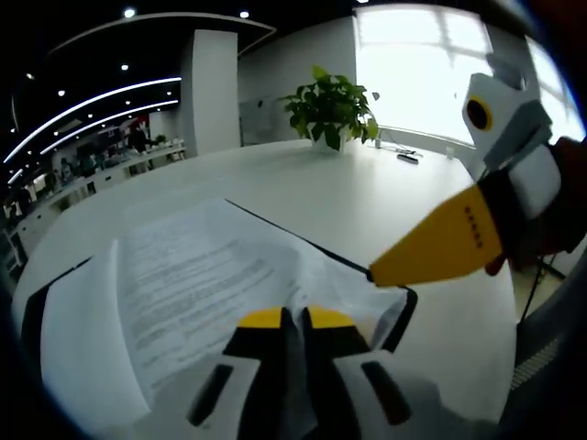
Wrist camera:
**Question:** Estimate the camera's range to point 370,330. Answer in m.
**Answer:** Around 0.104 meters

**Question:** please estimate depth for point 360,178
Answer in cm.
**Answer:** Around 42.8 centimeters

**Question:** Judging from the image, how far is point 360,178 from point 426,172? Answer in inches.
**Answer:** Around 11.9 inches

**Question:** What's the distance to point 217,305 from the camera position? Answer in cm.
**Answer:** Around 12.0 centimeters

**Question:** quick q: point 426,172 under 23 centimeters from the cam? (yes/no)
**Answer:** No

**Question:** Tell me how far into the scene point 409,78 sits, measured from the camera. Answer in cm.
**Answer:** Around 145.5 centimeters

